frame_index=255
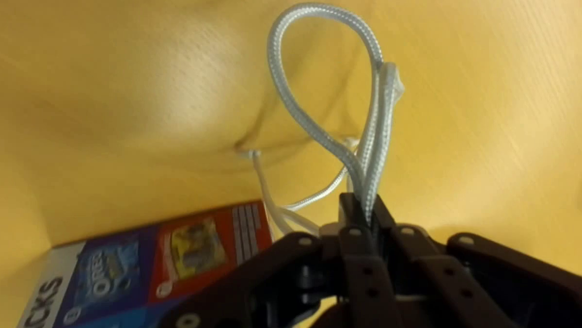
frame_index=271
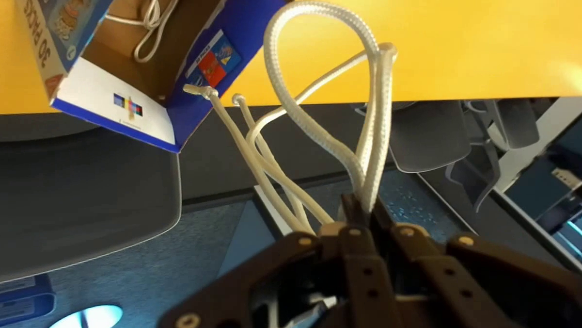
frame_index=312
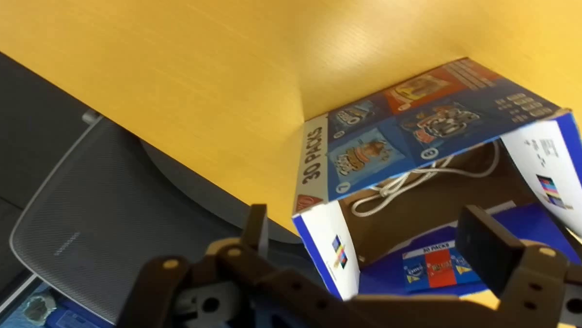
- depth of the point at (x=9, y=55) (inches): 22
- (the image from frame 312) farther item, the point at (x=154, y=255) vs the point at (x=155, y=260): point at (x=154, y=255)
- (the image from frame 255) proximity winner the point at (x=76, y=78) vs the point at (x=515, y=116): point at (x=76, y=78)
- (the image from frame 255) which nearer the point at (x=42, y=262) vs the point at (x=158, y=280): point at (x=158, y=280)
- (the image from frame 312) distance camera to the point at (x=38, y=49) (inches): 21
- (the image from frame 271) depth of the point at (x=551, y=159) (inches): 135
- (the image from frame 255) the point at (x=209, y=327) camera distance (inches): 3
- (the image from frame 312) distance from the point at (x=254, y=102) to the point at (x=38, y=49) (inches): 13
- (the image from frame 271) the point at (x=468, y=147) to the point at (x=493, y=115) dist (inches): 21
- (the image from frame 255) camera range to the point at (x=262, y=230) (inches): 14
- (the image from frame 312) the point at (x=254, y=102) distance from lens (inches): 21
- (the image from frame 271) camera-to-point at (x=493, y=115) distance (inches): 65
